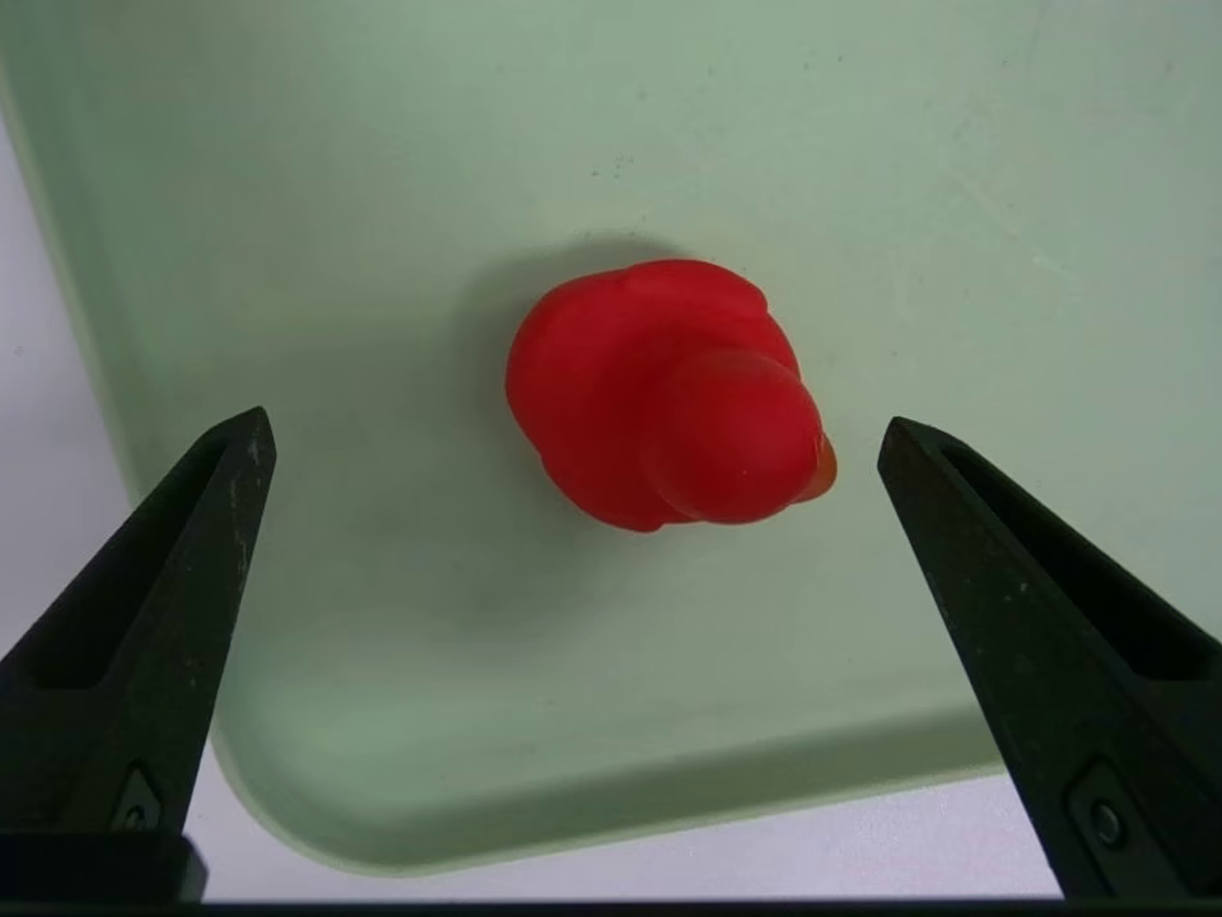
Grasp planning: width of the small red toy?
5 cm
